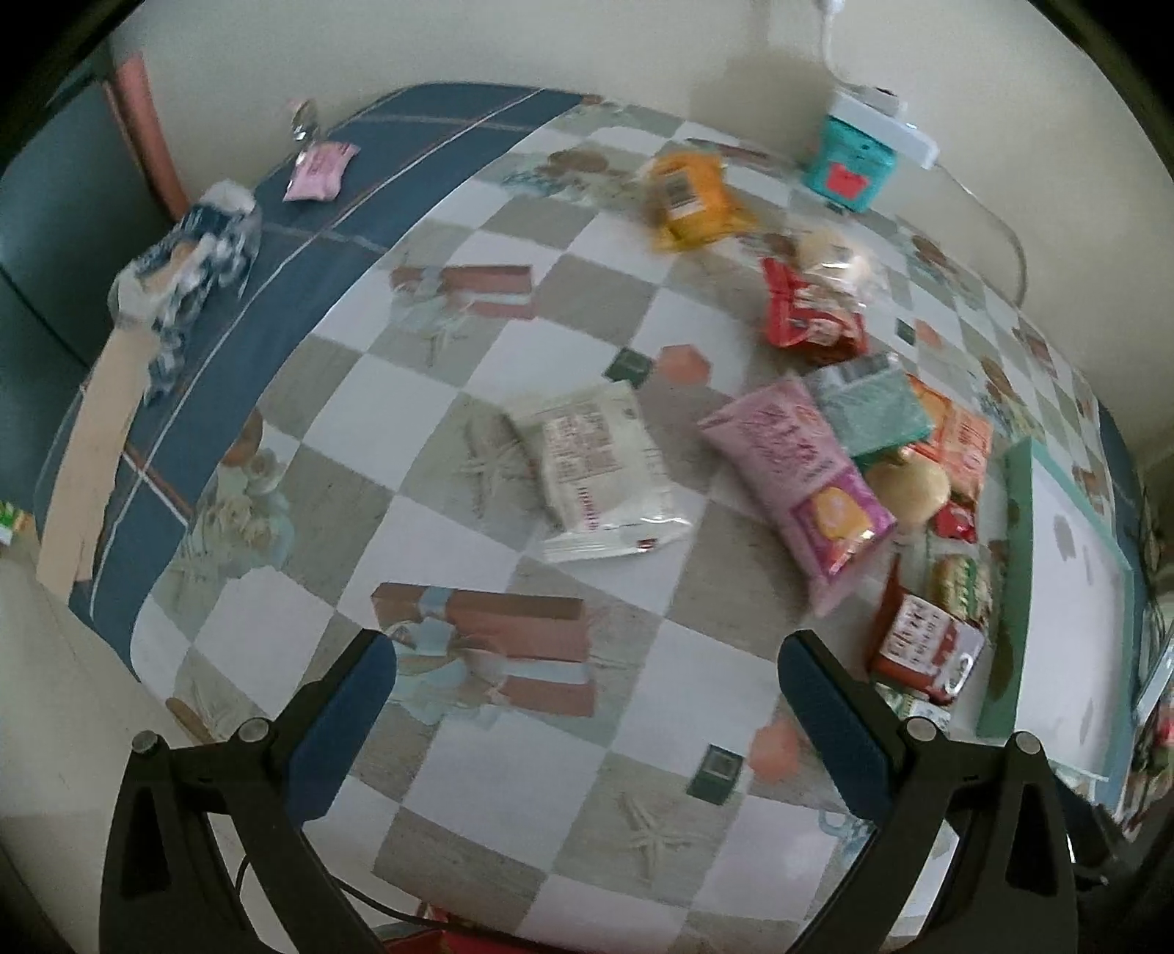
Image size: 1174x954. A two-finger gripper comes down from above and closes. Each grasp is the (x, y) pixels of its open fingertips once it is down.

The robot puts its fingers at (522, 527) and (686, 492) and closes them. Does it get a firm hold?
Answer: Yes

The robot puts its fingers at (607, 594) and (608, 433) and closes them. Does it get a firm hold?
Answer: No

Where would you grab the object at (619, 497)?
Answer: [[517, 492], [670, 452]]

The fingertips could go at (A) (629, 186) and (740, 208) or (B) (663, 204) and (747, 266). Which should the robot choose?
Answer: A

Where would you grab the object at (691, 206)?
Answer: [[647, 224], [749, 233]]

